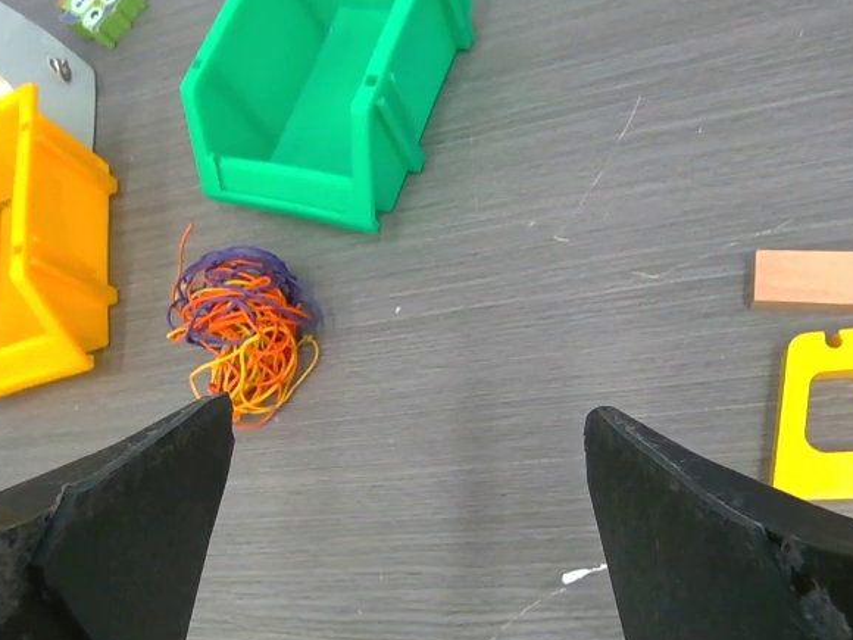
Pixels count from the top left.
(1) the green bin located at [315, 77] less than 70 cm from the end effector fingertips
Solution: yes
(2) If the end effector travels 5 cm straight along where it's pointed, does it stop short of the small wooden block?
Solution: yes
(3) Is the small wooden block on the left or right of the gripper as seen in the photo?
Solution: right
